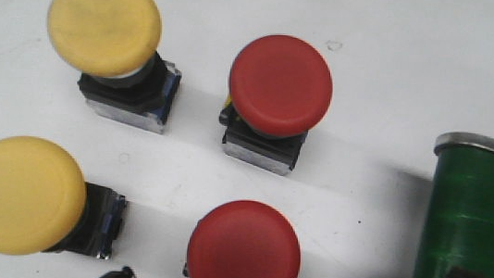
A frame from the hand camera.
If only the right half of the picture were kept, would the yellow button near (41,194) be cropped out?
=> yes
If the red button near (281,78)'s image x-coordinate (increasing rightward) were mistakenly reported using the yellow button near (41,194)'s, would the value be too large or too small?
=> too small
